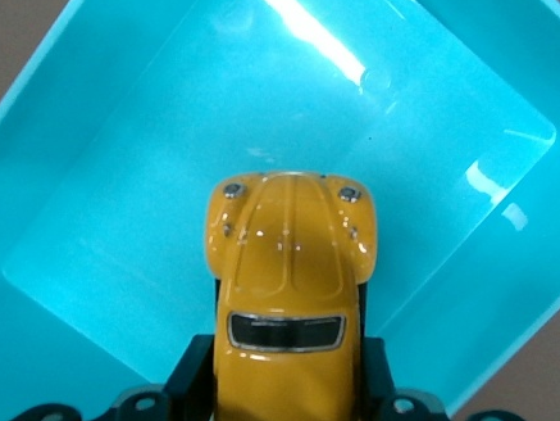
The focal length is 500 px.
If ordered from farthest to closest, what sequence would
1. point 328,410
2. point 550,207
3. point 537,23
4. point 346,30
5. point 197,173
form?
point 197,173 > point 346,30 > point 550,207 > point 537,23 > point 328,410

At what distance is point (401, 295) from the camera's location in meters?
0.326

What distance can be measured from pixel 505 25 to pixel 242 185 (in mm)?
181

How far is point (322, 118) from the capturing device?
30.6 cm

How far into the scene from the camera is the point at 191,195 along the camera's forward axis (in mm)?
322

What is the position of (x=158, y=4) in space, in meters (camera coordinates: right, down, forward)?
(-0.064, -0.110, 0.265)

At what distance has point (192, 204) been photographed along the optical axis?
32.4 centimetres

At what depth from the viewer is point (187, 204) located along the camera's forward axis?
1.062ft

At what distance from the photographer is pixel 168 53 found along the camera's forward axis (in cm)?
30.5

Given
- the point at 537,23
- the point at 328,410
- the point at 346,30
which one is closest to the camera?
the point at 328,410

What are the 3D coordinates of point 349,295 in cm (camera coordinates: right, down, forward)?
(1.9, 2.3, 13.3)

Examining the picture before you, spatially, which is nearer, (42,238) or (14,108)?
(14,108)

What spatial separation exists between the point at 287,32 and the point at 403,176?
0.114 metres

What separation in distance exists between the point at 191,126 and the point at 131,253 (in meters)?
0.093

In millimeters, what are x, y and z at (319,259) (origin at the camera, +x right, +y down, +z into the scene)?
(11, 13, 132)

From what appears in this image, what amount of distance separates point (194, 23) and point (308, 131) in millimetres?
94

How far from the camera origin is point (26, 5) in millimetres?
302

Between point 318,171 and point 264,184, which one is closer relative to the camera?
point 264,184

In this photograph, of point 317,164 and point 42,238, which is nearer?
point 317,164

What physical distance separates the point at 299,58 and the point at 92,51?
11.7 centimetres

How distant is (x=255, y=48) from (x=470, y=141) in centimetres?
14.5

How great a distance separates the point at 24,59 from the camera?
309 millimetres

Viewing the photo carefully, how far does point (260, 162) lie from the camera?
1.034 ft
